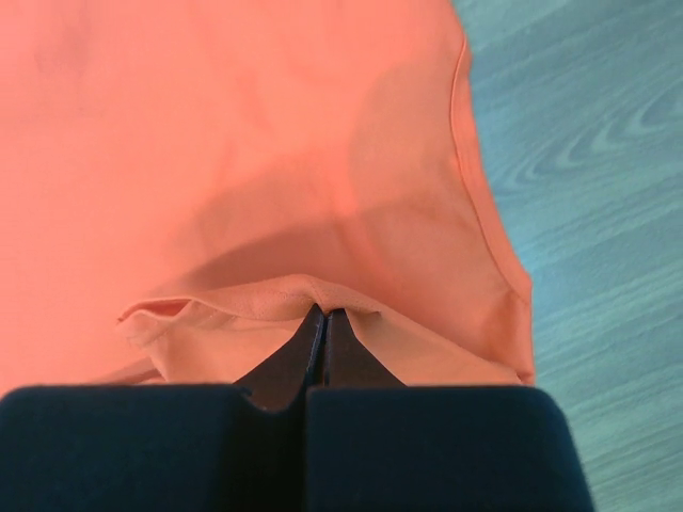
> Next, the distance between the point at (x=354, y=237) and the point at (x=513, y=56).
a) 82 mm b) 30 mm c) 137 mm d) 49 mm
c
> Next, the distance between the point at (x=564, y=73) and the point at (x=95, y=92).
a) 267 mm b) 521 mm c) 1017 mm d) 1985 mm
a
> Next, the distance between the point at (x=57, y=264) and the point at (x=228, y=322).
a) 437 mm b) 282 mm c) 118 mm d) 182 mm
c
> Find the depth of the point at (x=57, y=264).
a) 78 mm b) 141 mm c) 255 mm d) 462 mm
c
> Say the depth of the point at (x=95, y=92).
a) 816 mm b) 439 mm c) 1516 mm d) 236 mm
d
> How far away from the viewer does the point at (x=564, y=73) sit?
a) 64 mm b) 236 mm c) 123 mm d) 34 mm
b
